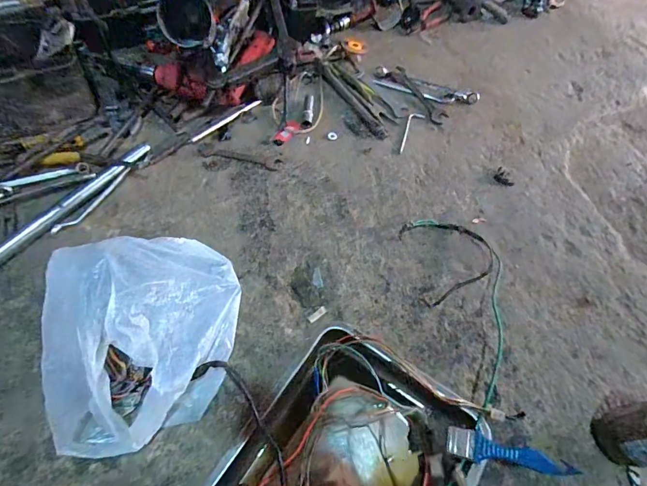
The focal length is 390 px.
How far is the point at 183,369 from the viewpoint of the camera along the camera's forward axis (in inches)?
18.64

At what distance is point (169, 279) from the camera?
20.24 inches

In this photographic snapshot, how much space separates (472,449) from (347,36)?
880 mm

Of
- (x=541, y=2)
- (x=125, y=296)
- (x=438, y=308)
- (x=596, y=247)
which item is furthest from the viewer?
(x=541, y=2)

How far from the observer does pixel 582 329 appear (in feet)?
2.007

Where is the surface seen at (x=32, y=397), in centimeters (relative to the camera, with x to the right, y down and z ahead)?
(-39.5, 20.9, 52.3)

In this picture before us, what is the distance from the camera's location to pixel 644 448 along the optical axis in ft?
1.486

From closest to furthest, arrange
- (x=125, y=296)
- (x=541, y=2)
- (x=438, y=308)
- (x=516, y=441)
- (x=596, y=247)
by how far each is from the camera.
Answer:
(x=125, y=296) < (x=516, y=441) < (x=438, y=308) < (x=596, y=247) < (x=541, y=2)

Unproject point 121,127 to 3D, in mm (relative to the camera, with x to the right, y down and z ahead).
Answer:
(-386, -221, 738)

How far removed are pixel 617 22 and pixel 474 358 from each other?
106.7cm

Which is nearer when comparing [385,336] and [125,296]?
[125,296]

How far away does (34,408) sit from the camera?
20.30 inches

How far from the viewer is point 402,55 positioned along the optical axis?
913 mm

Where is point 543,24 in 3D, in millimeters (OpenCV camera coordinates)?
(568, -564, 997)

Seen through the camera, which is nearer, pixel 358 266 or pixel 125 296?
pixel 125 296

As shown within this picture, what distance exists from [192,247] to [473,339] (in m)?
0.457

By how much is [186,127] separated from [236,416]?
53.9 centimetres

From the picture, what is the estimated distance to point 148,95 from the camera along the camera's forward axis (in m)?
0.765

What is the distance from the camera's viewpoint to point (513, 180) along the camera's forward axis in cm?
74.1

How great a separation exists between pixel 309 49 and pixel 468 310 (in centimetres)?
66.7

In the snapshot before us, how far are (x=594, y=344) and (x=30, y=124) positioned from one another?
1.005m

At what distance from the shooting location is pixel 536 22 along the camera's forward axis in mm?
998

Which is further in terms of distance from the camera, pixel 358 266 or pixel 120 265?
pixel 358 266
